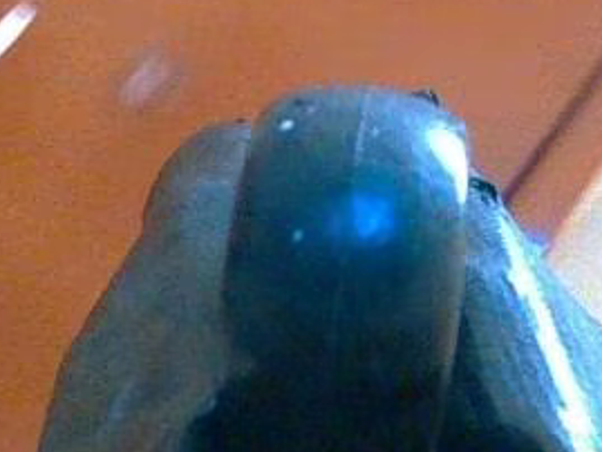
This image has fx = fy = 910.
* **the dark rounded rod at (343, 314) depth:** 60 millimetres
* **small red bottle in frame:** no
